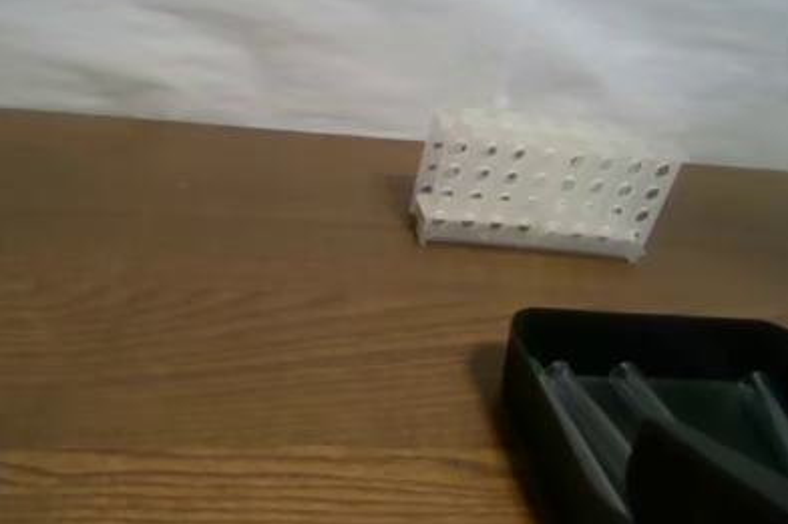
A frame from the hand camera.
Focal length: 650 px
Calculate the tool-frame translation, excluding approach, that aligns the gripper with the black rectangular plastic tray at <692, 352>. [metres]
right 0.218; down 0.165

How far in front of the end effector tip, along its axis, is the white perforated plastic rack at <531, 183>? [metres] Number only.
0.375

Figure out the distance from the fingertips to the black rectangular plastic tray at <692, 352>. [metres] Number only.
0.362

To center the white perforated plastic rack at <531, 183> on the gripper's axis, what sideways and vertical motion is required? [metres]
right 0.155; down 0.118

